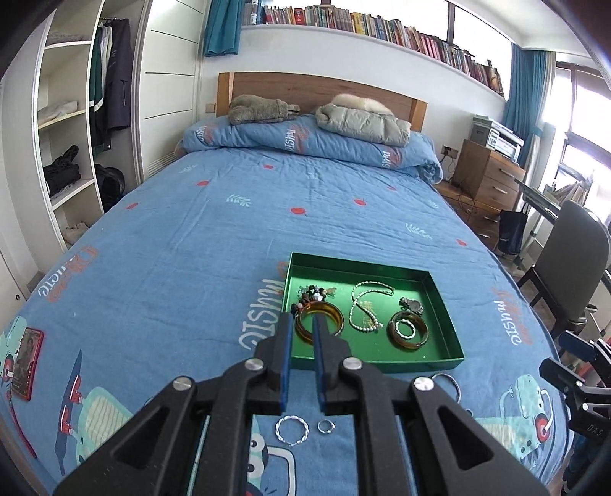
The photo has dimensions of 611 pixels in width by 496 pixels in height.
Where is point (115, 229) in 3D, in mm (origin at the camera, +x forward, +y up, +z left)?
(505, 78, 527)

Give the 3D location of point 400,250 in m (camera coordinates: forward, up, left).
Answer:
(0.574, 0.016, -0.254)

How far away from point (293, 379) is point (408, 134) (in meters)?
1.344

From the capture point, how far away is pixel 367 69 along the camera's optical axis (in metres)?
1.252

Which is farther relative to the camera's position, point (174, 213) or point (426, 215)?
point (426, 215)

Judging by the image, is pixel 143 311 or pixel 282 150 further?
pixel 282 150

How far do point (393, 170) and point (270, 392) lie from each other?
140.6cm

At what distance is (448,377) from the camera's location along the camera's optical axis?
0.289 meters

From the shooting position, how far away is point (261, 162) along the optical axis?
101.2 cm

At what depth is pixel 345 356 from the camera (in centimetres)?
8.8

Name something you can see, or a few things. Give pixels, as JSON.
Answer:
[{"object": "twisted silver ring", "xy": [292, 430]}]

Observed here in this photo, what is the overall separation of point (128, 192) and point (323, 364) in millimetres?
1643

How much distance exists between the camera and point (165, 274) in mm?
401

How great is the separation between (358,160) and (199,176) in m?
0.829

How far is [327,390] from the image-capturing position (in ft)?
0.234

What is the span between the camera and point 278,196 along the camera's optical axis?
0.724m

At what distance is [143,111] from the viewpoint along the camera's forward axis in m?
0.919

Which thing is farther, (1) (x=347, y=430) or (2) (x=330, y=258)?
(2) (x=330, y=258)
